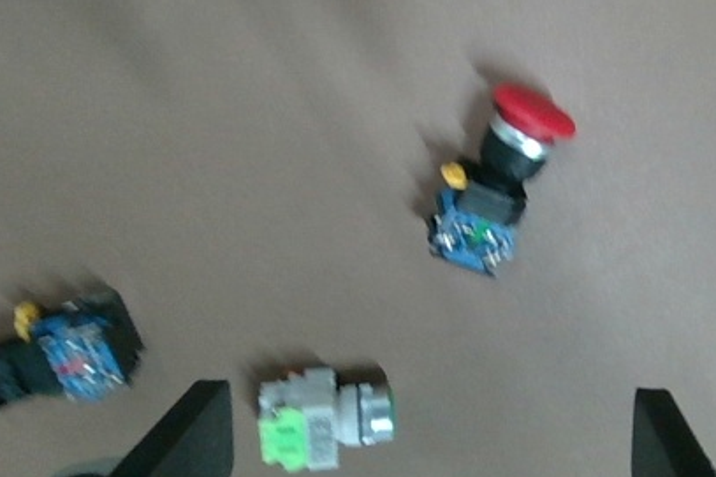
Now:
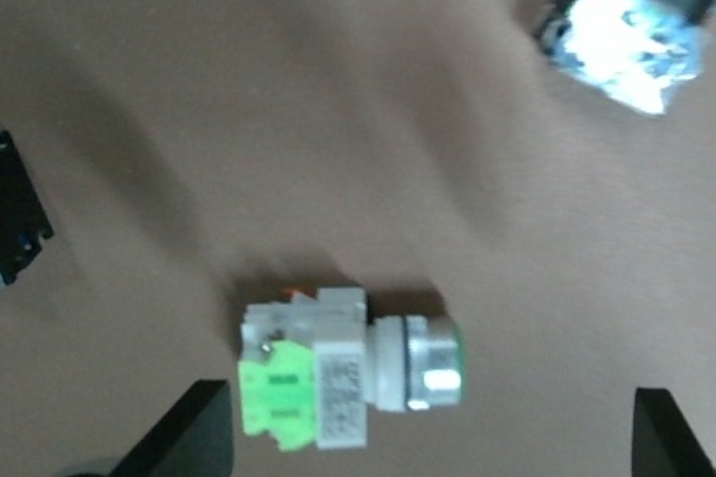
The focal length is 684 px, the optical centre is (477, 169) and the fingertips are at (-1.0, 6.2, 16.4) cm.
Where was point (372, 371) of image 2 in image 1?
[339, 421]
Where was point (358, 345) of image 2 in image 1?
[329, 407]
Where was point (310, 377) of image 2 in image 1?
[301, 428]
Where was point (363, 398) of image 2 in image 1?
[334, 438]
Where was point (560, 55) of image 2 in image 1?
[435, 244]
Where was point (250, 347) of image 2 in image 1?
[265, 411]
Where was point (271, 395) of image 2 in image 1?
[278, 439]
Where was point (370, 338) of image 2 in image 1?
[337, 401]
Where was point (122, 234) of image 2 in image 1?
[186, 348]
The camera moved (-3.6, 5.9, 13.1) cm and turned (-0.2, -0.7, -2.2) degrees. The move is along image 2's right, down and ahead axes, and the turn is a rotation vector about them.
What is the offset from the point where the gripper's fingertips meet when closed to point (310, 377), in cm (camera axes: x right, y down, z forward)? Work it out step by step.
In image 1: (301, 428)
Lens distortion: small
With the camera's turn undone = (301, 428) rotated by (0.2, 0.7, 2.2) degrees = (300, 418)
Parallax in y = 418 - 377 = 41 px
Pixels from centre = 418 - 169 = 249 px
Depth = (focal length * move down - pixels from centre * move ahead) / parallax = (684 * 5.9 - 249 * 13.1) / 41 = (4035.6 - 3261.9) / 41 = 773.7 / 41 = 18.9 cm
Right of the camera = (x - centre x) * depth / focal length = (310 - 477) * 18.9 / 684 = -4.6 cm
Down from the camera = (y - centre y) * depth / focal length = (377 - 169) * 18.9 / 684 = 5.7 cm
From the fingertips = (right, down, depth) - fingertips = (-4.6, 5.7, 18.9) - (-1.0, 6.2, 16.4) = (-3.6, -0.5, 2.5) cm
Would closing now pinch that exact spot? no
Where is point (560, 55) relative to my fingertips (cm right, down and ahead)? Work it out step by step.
In image 1: (435, 244)
Lens distortion: small
With the camera's turn undone = (435, 244) rotated by (0.2, 0.7, 2.2) degrees = (441, 240)
Parallax in y = 240 - 55 = 185 px
Pixels from centre = 240 - 169 = 71 px
Depth = (focal length * move down - pixels from centre * move ahead) / parallax = (684 * 5.9 - 71 * 13.1) / 185 = (4035.6 - 930.1) / 185 = 3105.5 / 185 = 16.8 cm
Right of the camera = (x - centre x) * depth / focal length = (560 - 477) * 16.8 / 684 = 2.0 cm
Down from the camera = (y - centre y) * depth / focal length = (55 - 169) * 16.8 / 684 = -2.8 cm
From the fingertips = (right, down, depth) - fingertips = (2.0, -2.8, 16.8) - (-1.0, 6.2, 16.4) = (3.0, -9.0, 0.4) cm
Would closing now pinch that exact spot? no
